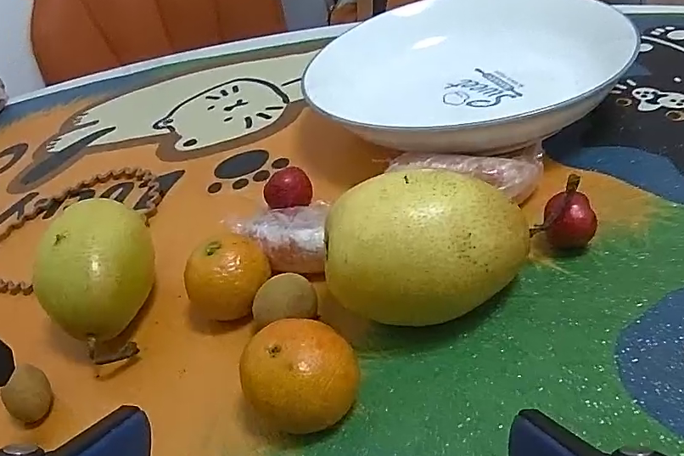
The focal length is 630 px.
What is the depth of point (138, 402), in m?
0.269
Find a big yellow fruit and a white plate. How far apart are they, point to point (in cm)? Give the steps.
Big yellow fruit: pixel (420, 244), depth: about 22.0 cm
White plate: pixel (481, 71), depth: about 40.3 cm
Gap in the image plane: about 14.0 cm
Depth gap = 40.3 - 22.0 = 18.3 cm
Distance = sqrt(gap in the image plane^2 + depth gap^2) = sqrt(14.0^2 + 18.3^2) = 23.0 cm
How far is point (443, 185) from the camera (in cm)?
22.8
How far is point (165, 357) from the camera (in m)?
0.286
